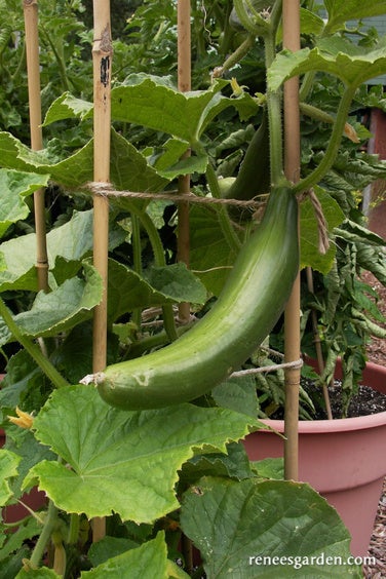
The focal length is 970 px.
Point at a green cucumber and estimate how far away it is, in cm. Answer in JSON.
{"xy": [220, 324], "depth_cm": 73.4}
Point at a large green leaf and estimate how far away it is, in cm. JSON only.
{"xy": [124, 452], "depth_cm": 76.7}
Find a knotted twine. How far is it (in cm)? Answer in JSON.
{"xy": [215, 201], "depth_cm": 83.6}
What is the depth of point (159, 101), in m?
0.786
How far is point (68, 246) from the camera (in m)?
0.963
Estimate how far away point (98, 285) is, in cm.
76.4
